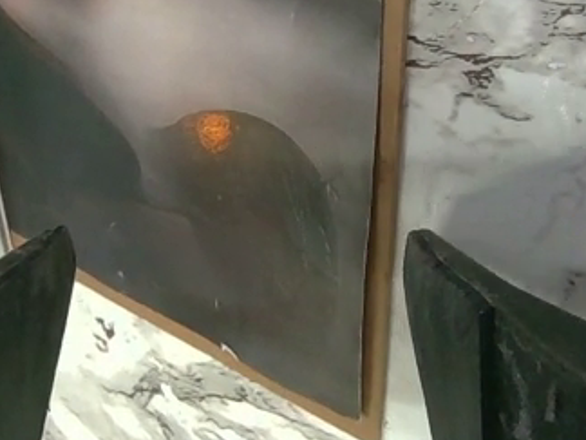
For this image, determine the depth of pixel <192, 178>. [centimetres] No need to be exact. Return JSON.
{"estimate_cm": 19}
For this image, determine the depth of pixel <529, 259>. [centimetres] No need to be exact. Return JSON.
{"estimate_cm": 14}
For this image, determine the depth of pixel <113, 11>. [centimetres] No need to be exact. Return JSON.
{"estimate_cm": 18}
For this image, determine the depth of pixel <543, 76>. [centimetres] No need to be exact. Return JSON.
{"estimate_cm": 13}
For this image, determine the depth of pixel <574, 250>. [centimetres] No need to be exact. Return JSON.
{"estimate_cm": 14}
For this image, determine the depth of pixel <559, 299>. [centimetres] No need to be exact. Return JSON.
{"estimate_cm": 14}
